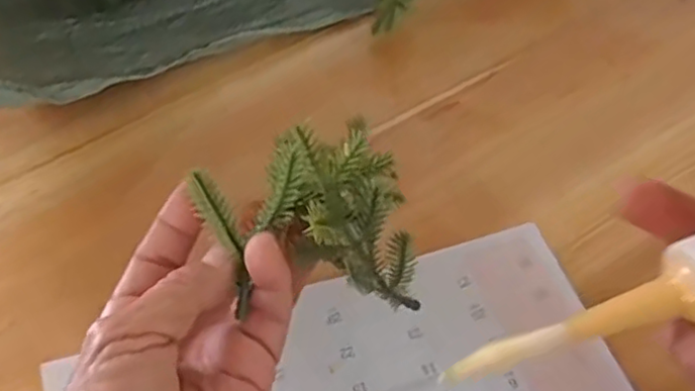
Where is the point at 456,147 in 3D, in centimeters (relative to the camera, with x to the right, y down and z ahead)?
(5.9, -2.6, 37.4)

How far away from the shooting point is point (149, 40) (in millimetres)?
399

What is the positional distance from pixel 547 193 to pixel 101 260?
0.788 feet

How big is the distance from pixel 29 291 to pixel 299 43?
8.16 inches

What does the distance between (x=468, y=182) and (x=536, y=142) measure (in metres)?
0.050

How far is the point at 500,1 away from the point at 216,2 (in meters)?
0.215

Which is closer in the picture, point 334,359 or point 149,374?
point 149,374

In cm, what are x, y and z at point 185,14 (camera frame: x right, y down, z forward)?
(-10.3, -11.4, 42.0)

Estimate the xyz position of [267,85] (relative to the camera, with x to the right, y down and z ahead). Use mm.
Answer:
(-47, -64, 387)

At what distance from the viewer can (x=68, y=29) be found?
405mm

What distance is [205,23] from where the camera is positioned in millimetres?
409

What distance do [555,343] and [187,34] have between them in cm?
28.7

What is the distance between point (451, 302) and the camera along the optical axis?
319 millimetres

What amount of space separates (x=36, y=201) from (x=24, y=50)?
10.4 centimetres

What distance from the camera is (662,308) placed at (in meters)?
0.211

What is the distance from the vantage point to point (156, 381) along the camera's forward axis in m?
0.200

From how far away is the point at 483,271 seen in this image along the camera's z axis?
32.8cm

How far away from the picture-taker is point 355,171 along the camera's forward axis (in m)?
0.235

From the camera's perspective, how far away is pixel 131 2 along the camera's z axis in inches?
16.55
